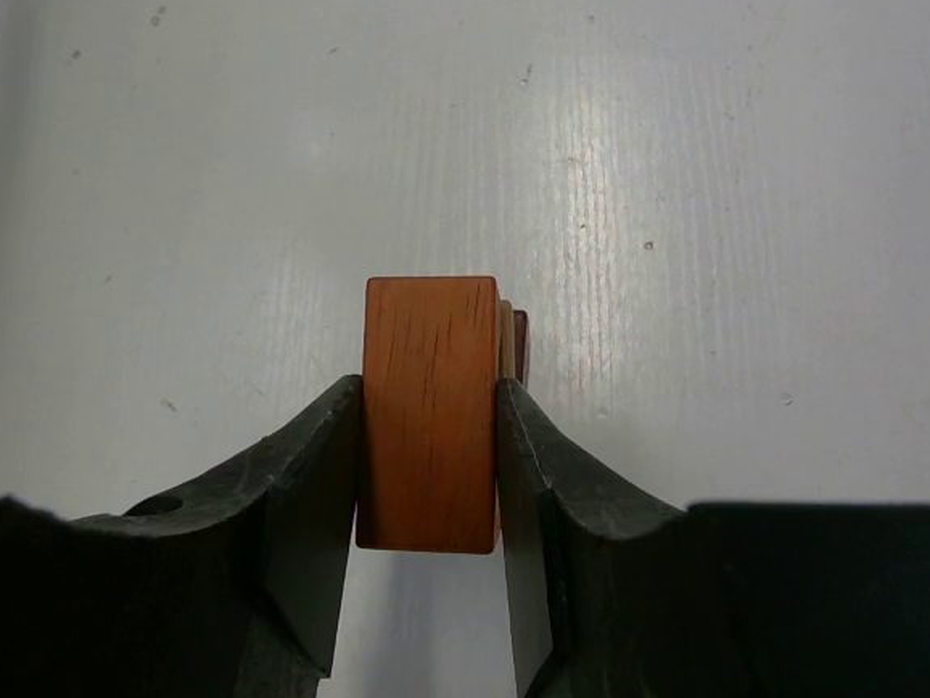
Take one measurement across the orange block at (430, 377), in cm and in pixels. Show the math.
Actual size ≈ 5.9 cm
Edge pixels: (425, 551), (433, 277)
Apparent size = √((433 - 425)² + (551 - 277)²) = 274 px
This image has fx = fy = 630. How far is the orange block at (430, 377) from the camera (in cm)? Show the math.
Distance from the camera = focal length × actual size / apparent size = 630 × 5.9 / 274 = 13.6 cm
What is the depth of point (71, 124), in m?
0.26
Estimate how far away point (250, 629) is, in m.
0.07
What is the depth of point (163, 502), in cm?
7.6
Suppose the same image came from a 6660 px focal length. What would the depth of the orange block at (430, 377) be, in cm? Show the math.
Distance from the camera = focal length × actual size / apparent size = 6660 × 5.9 / 274 = 143.4 cm
